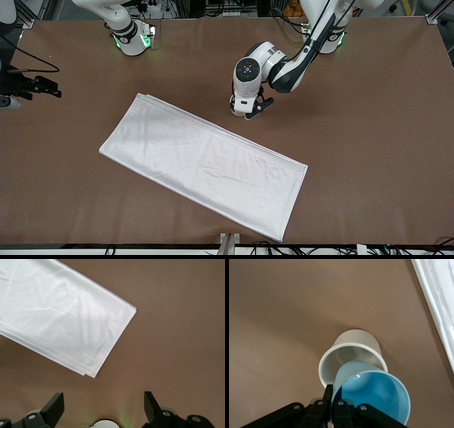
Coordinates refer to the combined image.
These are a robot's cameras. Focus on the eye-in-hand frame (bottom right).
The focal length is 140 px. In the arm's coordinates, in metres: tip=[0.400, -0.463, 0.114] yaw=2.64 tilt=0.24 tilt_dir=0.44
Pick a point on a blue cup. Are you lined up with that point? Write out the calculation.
Blue cup: at (373, 394)
Where the gripper would land: (344, 363)
Offset right in the image ~ 0.050 m
Offset up in the image ~ -0.018 m
Image right, in the arm's axes = (cos(yaw), sin(yaw)) = (cos(2.64), sin(2.64)) = (-0.877, 0.481)
Image up, in the arm's axes = (-sin(yaw), cos(yaw)) = (-0.481, -0.877)
Move = offset right * image right + offset up * image up = 0.050 * (-0.877, 0.481) + (-0.018) * (-0.481, -0.877) = (-0.035, 0.040) m
Goal = tip + move = (0.400, -0.463) + (-0.035, 0.040) = (0.365, -0.423) m
Length of the move = sqrt((-0.035)**2 + 0.040**2) = 0.053 m
Lined up (within 0.02 m)? 0.053 >= 0.02, so no
